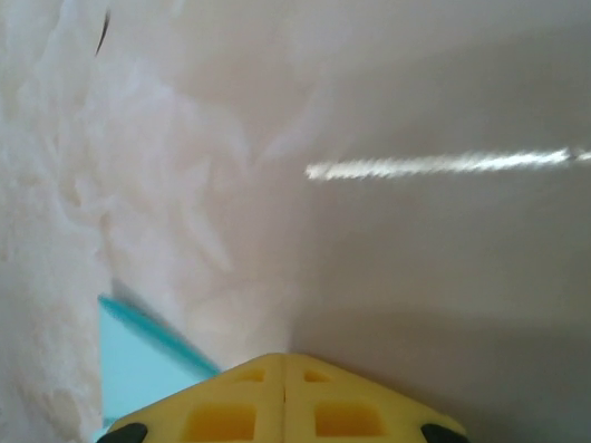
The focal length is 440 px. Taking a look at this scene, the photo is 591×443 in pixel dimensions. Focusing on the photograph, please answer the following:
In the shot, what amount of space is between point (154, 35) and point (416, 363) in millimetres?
88

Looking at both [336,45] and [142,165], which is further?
[142,165]

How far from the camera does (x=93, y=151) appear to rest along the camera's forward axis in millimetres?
126

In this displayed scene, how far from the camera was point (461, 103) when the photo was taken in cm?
6.2

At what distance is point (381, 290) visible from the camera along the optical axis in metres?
0.076

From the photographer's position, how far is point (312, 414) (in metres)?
0.068

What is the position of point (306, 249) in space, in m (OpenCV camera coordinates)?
(0.002, 0.005, 0.084)

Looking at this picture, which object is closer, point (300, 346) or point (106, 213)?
point (300, 346)

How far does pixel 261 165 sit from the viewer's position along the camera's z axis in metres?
0.087

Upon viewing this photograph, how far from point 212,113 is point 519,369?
7.3 cm

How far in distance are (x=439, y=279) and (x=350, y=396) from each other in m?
0.024

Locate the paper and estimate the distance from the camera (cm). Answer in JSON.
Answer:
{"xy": [139, 367], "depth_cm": 13.2}

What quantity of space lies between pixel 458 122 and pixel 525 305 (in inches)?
1.08

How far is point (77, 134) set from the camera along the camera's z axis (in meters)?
0.130

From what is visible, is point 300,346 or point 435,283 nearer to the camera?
point 435,283

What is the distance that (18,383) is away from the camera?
0.221m

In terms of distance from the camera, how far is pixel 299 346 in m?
0.091

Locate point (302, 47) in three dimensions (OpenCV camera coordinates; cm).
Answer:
(0.1, -3.0, 7.5)
